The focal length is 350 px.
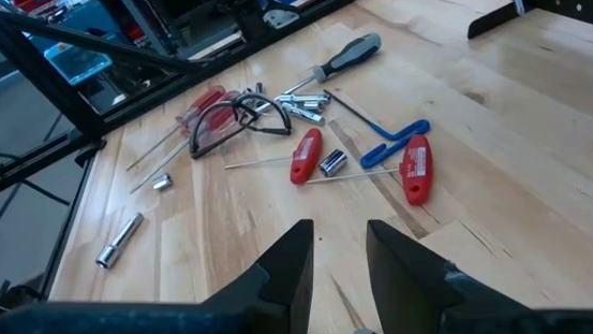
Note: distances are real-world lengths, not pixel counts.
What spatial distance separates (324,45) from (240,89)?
156mm

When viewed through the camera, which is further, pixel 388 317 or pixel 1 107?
pixel 1 107

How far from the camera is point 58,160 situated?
0.672 meters

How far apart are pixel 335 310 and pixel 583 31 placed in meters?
0.376

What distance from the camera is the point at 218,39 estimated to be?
2446 millimetres

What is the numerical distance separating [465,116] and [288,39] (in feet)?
1.372

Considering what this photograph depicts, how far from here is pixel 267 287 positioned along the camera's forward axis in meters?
0.063

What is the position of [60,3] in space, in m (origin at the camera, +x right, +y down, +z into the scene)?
(-1.400, -0.968, 2.097)

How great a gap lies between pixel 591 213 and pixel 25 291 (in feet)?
1.737

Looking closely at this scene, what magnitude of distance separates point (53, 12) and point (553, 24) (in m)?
2.550

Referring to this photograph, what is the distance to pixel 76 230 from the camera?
46.2cm

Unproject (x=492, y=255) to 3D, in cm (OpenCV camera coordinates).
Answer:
(13.1, 5.9, 22.5)

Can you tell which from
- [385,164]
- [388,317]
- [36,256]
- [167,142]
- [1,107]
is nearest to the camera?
[388,317]

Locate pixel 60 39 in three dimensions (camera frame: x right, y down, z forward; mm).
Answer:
(-381, -207, 571)

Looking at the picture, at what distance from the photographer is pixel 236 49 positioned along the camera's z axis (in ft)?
2.185

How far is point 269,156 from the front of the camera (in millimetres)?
408

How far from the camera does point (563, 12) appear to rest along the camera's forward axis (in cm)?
34.7

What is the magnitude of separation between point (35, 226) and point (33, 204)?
0.325 m

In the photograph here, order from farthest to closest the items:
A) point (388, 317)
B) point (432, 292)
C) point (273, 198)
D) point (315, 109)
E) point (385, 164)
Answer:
point (315, 109) → point (273, 198) → point (385, 164) → point (388, 317) → point (432, 292)

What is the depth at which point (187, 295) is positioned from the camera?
0.306 metres

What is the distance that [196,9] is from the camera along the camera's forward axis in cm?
331.4

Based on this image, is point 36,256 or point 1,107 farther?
point 1,107

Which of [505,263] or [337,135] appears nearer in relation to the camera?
[505,263]
